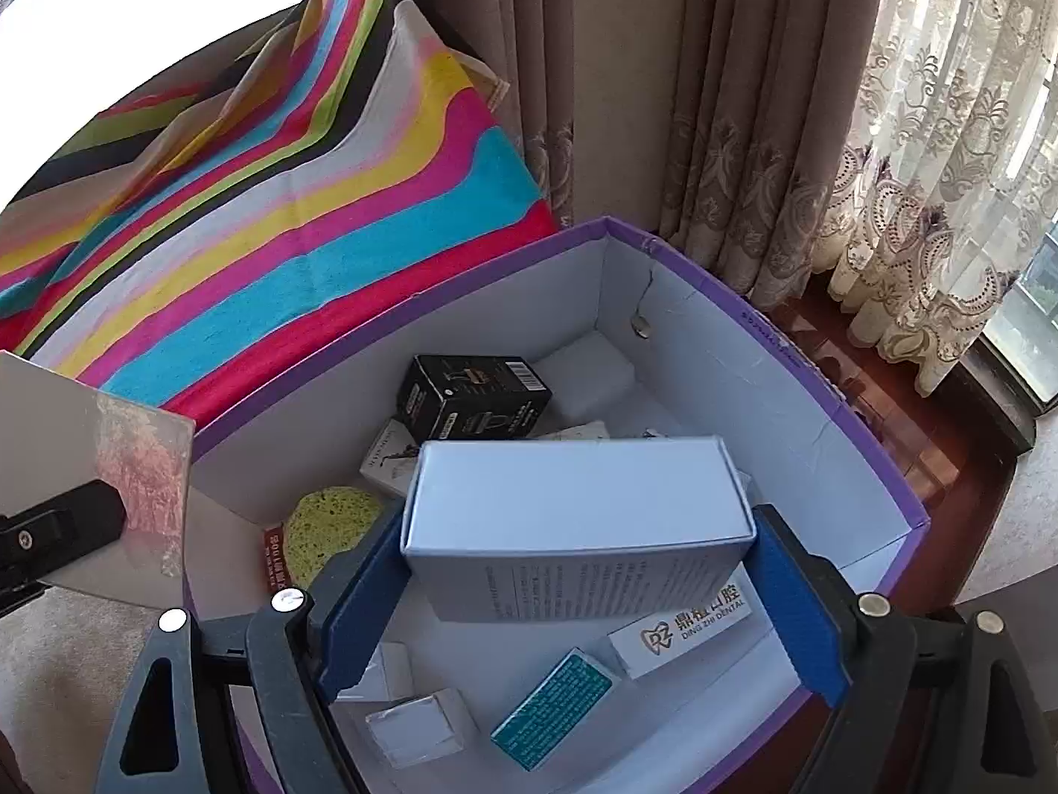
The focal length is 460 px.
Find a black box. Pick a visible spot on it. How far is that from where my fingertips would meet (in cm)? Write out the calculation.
Where the fingertips would meet: pixel (581, 506), depth ≈ 12.9 cm
Black box: pixel (475, 395), depth ≈ 24.0 cm
Forward = object depth - fingertip depth = 24.0 - 12.9 = 11.1 cm
Right of the fingertips ≈ -5.5 cm
Down from the fingertips ≈ -2.8 cm
Distance = √(forward² + right² + down²) = √(11.1² + (-5.5)² + (-2.8)²) = 12.7 cm
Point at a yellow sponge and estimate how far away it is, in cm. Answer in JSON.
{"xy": [330, 526], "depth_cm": 22.8}
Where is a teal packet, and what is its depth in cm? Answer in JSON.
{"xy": [553, 701], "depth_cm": 18.9}
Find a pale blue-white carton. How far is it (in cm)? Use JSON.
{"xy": [579, 522], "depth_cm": 9.7}
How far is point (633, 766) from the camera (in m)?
0.17
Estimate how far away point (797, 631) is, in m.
0.07
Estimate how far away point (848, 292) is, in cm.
87.5
